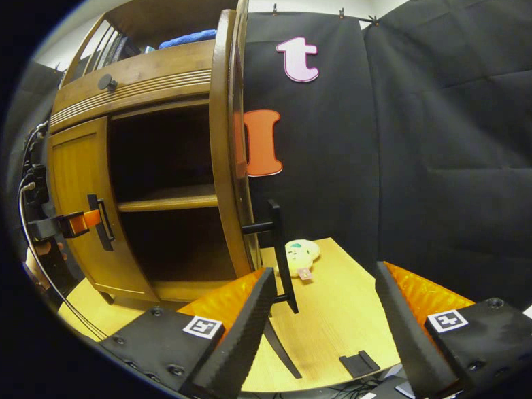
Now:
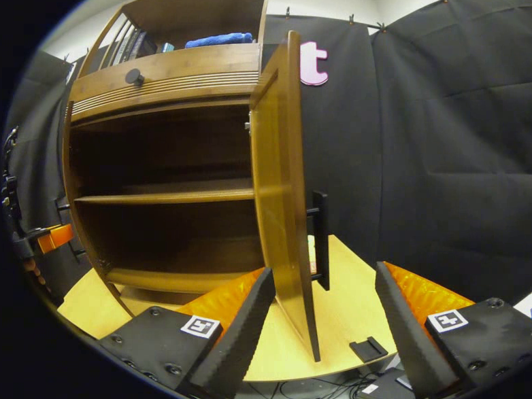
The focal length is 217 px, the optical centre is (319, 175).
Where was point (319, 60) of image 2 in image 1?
[308, 56]
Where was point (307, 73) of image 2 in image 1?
[296, 69]
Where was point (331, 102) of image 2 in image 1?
[323, 98]
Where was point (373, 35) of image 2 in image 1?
[365, 28]
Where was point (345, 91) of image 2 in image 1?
[337, 87]
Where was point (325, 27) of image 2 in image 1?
[315, 22]
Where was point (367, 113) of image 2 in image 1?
[361, 108]
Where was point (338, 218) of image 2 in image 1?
[334, 220]
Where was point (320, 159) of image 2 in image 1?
[313, 158]
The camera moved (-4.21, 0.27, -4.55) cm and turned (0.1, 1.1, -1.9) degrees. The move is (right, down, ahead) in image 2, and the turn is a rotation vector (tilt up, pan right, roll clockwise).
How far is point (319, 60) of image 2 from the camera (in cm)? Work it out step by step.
In image 1: (308, 56)
Lens distortion: too large to triangulate
Estimated depth ≈ 84.5 cm
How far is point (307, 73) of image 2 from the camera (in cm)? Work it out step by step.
In image 1: (296, 69)
Lens distortion: too large to triangulate
Estimated depth ≈ 83.0 cm
